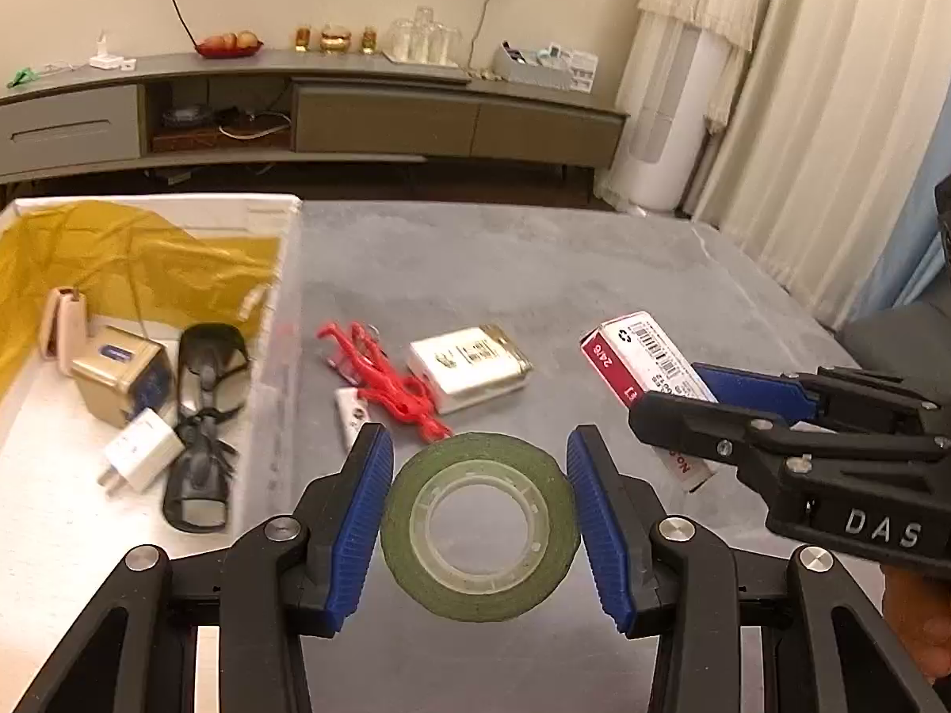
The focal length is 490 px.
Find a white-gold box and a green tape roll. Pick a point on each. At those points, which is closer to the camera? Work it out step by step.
White-gold box: pixel (471, 367), depth: about 32.9 cm
Green tape roll: pixel (479, 526), depth: about 25.8 cm
Comparison: 25.8 < 32.9
Answer: green tape roll
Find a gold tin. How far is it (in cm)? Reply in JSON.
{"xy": [119, 371], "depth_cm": 22.6}
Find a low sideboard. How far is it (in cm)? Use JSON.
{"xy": [321, 114], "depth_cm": 131.1}
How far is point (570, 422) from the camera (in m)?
0.341
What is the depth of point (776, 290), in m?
0.612
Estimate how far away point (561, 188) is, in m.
1.909
